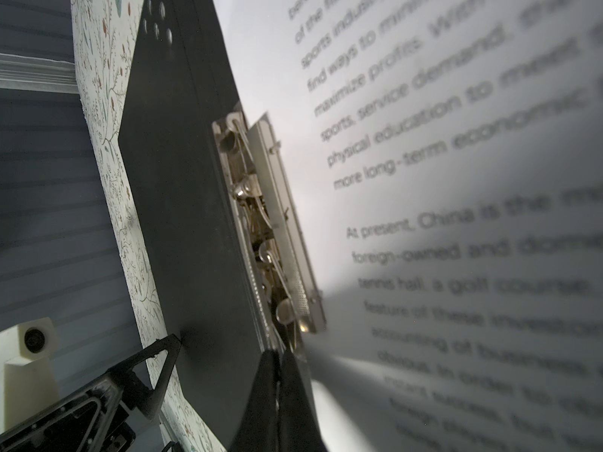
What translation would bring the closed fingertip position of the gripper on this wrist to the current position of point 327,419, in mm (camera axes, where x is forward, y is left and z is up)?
(1, -18, -18)

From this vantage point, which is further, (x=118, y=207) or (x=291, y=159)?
(x=118, y=207)

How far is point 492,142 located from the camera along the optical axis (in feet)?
0.155

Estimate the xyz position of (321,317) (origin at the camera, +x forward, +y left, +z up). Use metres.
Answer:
(0.085, -0.006, -0.028)

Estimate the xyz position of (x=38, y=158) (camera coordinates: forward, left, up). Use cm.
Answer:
(50.4, 57.8, 13.9)

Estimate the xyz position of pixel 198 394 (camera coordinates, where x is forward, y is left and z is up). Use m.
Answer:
(0.245, 0.103, -0.156)

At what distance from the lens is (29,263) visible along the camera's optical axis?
0.476m

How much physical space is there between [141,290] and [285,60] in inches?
17.20

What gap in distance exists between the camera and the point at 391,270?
2.55 inches

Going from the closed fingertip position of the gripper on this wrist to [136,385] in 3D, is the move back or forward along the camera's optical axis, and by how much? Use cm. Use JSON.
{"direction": "forward", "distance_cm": 15.3}

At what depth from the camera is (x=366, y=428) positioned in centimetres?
8.3

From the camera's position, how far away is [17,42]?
45.2 centimetres

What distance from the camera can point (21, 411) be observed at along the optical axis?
17.9 cm

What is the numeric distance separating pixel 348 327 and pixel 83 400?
7.34 inches

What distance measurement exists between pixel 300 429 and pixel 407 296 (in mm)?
40

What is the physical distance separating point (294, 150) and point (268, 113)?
17 mm

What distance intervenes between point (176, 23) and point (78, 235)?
617 millimetres

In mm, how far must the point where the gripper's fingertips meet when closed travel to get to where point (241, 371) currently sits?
71

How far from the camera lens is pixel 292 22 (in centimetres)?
6.9

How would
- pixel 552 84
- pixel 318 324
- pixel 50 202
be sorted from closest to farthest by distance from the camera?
pixel 552 84 → pixel 318 324 → pixel 50 202

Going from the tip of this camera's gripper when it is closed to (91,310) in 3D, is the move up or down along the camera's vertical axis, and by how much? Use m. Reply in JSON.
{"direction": "down", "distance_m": 0.130}

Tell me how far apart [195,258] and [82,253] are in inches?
22.01

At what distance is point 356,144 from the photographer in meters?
0.063

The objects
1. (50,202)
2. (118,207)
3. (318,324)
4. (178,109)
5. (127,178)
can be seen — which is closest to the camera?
(318,324)

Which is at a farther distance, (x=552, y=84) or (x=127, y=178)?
(x=127, y=178)

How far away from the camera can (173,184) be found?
17.3cm
